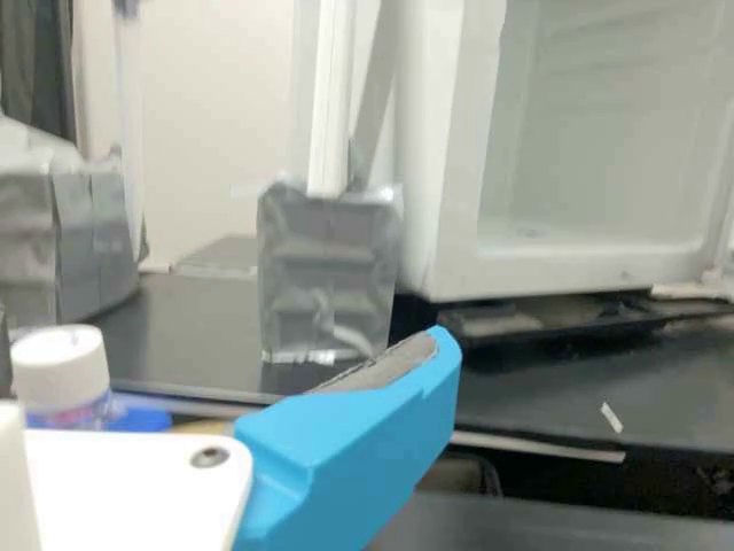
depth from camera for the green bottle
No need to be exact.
This photo doesn't show any green bottle.
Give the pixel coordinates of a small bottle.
column 69, row 417
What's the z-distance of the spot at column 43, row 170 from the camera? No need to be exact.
34cm
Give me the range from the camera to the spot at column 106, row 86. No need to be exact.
131cm
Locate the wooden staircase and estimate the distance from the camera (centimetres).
I can't find the wooden staircase in this picture.
